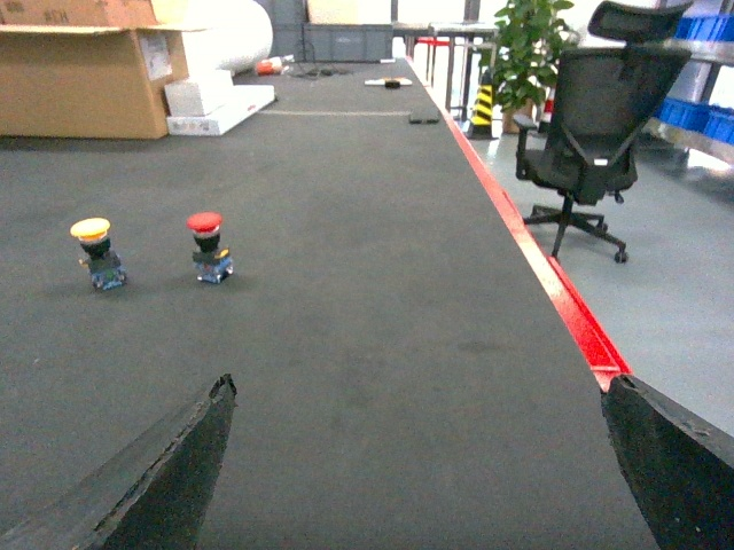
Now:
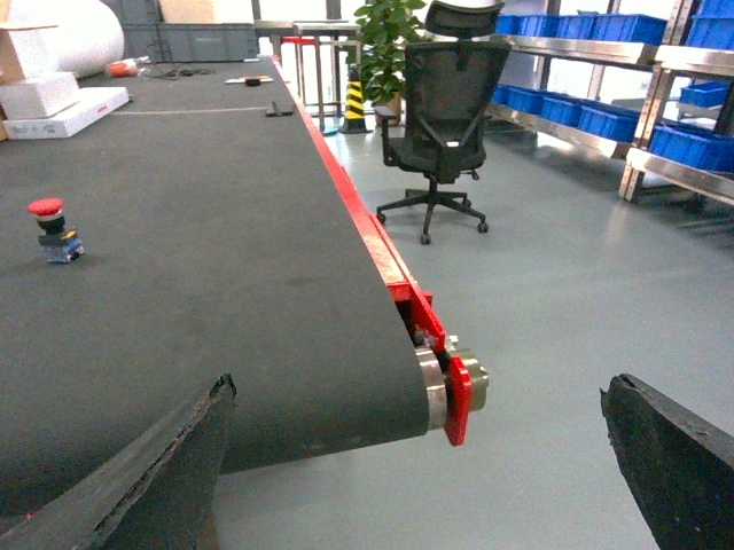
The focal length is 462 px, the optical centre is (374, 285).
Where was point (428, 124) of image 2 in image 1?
[574, 138]
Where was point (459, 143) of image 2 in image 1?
[608, 162]
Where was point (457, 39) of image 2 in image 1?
[624, 45]
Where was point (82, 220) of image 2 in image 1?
[230, 231]
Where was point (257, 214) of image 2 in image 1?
[414, 244]
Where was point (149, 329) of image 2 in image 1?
[304, 390]
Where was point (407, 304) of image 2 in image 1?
hidden
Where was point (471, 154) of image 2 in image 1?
[620, 174]
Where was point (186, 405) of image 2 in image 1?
on the gripper
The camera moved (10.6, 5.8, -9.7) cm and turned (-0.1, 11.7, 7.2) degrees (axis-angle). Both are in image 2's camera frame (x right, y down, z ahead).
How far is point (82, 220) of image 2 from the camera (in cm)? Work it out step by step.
Match in image 1: (230, 231)
Lens distortion: small
Without the rotation = (230, 231) rotated by (0.1, -11.7, -7.2) degrees = (111, 252)
Disparity in y = 252 - 220 = 32 px
Pixels from centre = 252 - 285 = -33 px
Depth = (focal length * move down - pixels from centre * move ahead) / disparity = (462 * 5.8 - (-33) * (-9.7)) / 32 = (2679.6 - 320.1) / 32 = 2359.5 / 32 = 73.7 cm
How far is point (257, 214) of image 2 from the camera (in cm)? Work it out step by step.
Match in image 1: (414, 244)
Lens distortion: small
Without the rotation = (414, 244) rotated by (0.1, -11.7, -7.2) degrees = (314, 244)
Disparity in x = 314 - 257 = 57 px
Pixels from centre = 314 - 374 = -60 px
Depth = (focal length * move right - pixels from centre * move ahead) / disparity = (462 * 10.6 - (-60) * (-9.7)) / 57 = (4897.2 - 582) / 57 = 4315.2 / 57 = 75.7 cm
